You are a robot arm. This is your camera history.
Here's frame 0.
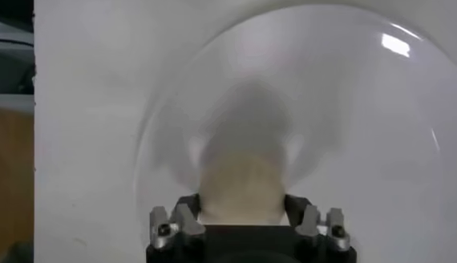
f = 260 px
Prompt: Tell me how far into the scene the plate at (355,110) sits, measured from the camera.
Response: around 9 inches

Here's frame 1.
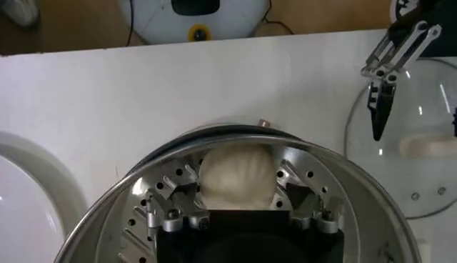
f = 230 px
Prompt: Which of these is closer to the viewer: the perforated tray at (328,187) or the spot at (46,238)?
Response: the perforated tray at (328,187)

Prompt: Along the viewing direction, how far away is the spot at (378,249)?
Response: around 9 inches

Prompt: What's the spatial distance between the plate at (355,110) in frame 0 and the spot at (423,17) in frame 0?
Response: around 4 inches

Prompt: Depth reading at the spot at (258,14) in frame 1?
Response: around 34 inches

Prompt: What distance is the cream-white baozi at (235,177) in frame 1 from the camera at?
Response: around 8 inches

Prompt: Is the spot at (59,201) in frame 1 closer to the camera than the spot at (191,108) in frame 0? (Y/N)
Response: N

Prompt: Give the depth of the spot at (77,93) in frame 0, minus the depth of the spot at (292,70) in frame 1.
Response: -6 inches

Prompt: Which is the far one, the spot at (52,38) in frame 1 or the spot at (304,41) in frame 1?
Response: the spot at (52,38) in frame 1

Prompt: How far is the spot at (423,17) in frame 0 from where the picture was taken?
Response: around 9 inches

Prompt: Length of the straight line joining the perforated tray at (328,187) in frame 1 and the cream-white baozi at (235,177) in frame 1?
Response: around 5 inches

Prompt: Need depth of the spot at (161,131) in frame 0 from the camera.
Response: around 9 inches

